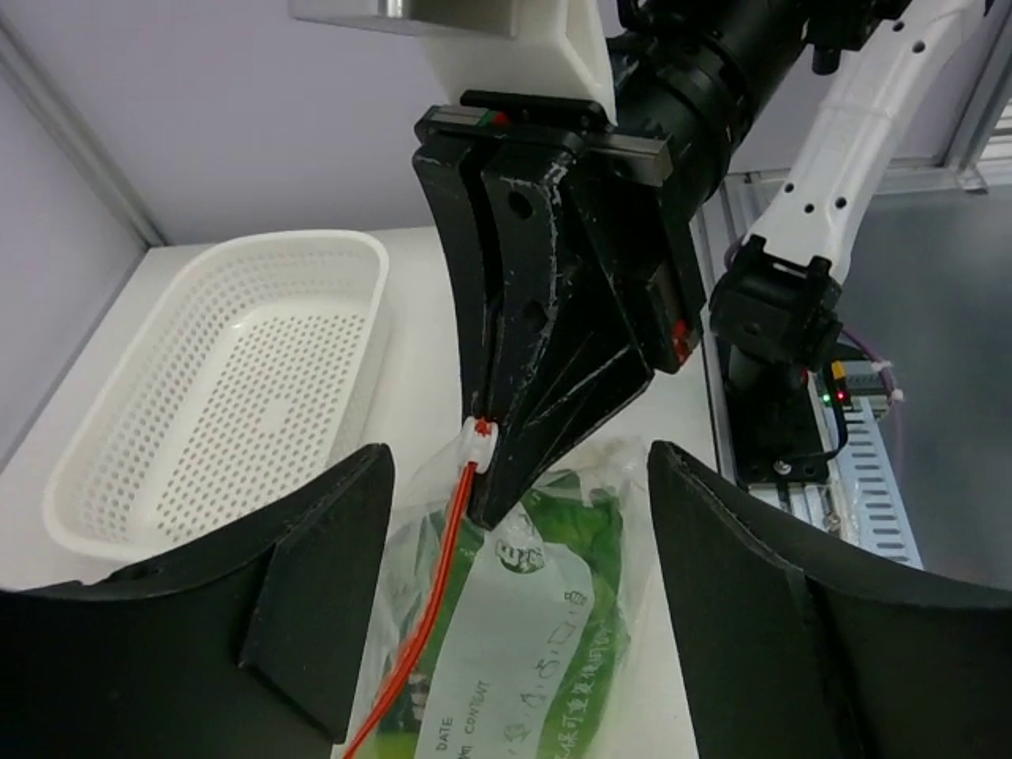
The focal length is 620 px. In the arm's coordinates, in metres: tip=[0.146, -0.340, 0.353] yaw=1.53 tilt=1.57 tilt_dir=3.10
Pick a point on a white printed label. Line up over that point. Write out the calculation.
White printed label: at (525, 604)
Spot straight below the gripper: (567, 605)
Error right in the image ≈ -0.014 m
Error up in the image ≈ -0.002 m
Image right, in the arm's axes = (cos(yaw), sin(yaw)) = (cos(1.53), sin(1.53)) = (0.041, 0.999)
Image up, in the arm's axes = (-sin(yaw), cos(yaw)) = (-0.999, 0.041)
Move = error right * image right + error up * image up = -0.014 * (0.041, 0.999) + (-0.002) * (-0.999, 0.041) = (0.001, -0.014) m
New position = tip + move = (0.146, -0.340) + (0.001, -0.014) = (0.147, -0.354) m
Length of the move = sqrt(0.001^2 + (-0.014)^2) = 0.014 m
Already lined up (within 0.02 m)? 0.014 < 0.02, so yes
